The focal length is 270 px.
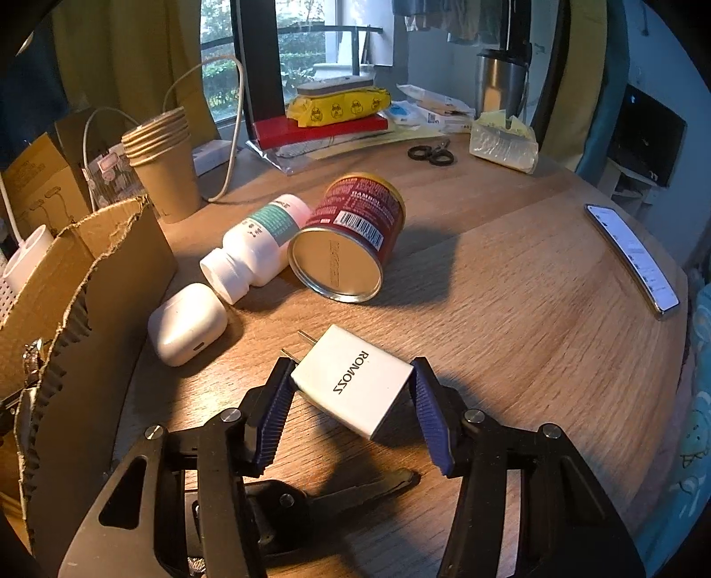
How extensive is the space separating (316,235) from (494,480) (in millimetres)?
126

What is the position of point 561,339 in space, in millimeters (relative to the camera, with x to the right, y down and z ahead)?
(136, 31, 138)

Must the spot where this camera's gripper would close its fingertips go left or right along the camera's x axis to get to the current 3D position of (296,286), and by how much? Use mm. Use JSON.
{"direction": "left", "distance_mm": 37}

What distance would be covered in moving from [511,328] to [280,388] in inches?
5.38

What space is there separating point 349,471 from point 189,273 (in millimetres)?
182

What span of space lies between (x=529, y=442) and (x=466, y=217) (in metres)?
0.201

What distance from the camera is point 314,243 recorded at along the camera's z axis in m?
0.141

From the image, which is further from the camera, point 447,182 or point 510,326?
point 447,182

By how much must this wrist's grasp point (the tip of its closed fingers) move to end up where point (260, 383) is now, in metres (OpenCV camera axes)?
(-0.049, 0.012, 0.004)

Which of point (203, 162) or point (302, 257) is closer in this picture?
point (302, 257)

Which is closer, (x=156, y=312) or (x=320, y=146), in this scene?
(x=156, y=312)

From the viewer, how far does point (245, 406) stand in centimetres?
8.1

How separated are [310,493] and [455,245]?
18.8 cm

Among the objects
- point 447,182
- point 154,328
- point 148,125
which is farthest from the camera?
point 447,182

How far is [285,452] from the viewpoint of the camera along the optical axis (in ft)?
0.359

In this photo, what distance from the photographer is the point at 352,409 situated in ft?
0.312

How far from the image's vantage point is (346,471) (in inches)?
4.09

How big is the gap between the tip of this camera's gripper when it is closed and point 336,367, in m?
0.025

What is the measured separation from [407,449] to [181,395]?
0.408 feet

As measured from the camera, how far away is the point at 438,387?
0.293 ft

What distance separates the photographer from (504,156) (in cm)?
28.4

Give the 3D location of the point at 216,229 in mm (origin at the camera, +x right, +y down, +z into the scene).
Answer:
(-126, -58, 227)

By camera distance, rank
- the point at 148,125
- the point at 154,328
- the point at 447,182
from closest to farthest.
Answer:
the point at 154,328
the point at 148,125
the point at 447,182

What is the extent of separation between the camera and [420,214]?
0.225m

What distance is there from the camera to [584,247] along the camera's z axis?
7.62 inches

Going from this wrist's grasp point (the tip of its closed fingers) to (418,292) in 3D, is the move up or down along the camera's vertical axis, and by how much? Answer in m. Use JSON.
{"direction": "up", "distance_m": 0.036}

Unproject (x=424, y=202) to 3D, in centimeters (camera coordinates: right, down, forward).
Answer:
(6.7, -8.1, 23.7)
